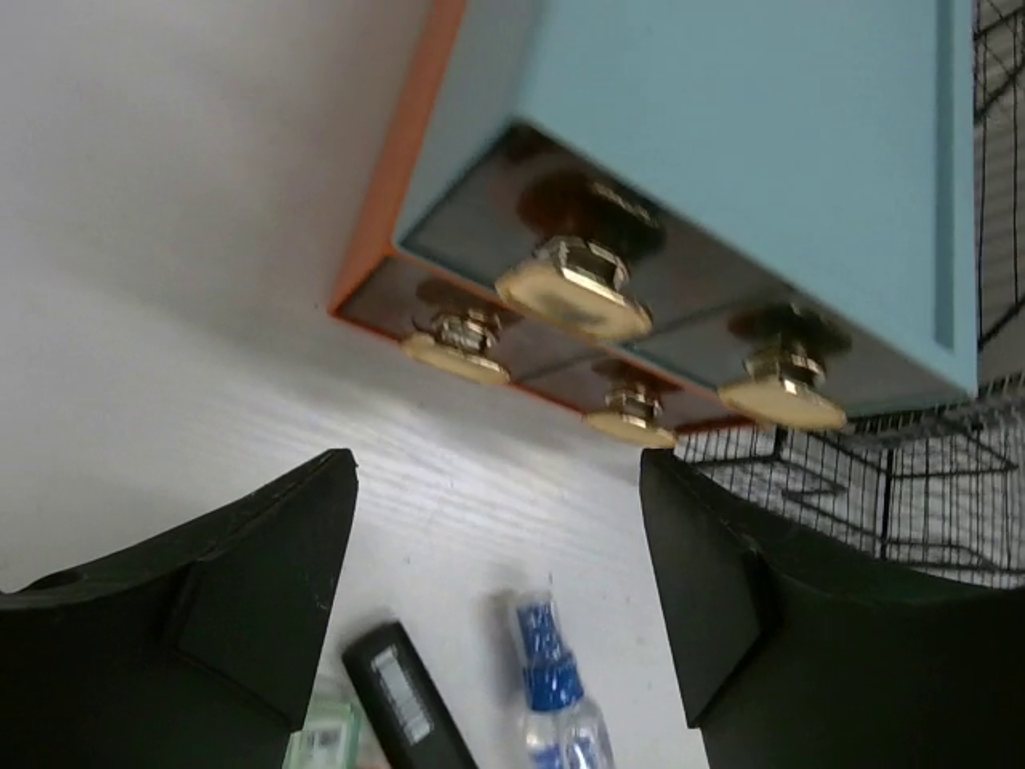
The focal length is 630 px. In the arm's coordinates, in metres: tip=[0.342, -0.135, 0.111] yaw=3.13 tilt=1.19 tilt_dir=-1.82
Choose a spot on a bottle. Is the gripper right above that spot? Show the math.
Bottle: pixel (564, 724)
Where the gripper would land: (363, 491)
Gap right in the picture ≈ 0.079 m
Gap up in the picture ≈ -0.088 m
Picture right, in the arm's axes = (cos(yaw), sin(yaw)) = (cos(3.13), sin(3.13)) = (-1.000, 0.012)
Picture up, in the arm's axes = (-sin(yaw), cos(yaw)) = (-0.012, -1.000)
Move = gap right × picture right + gap up × picture up = 0.079 × (-1.000, 0.012) + (-0.088) × (-0.012, -1.000) = (-0.078, 0.089) m
Target = tip + move = (0.342, -0.135) + (-0.078, 0.089) = (0.264, -0.046) m
Length of the move = √((-0.078)² + 0.089²) = 0.118 m
Lined up (within 0.02 m)? 0.118 ≥ 0.02, so no
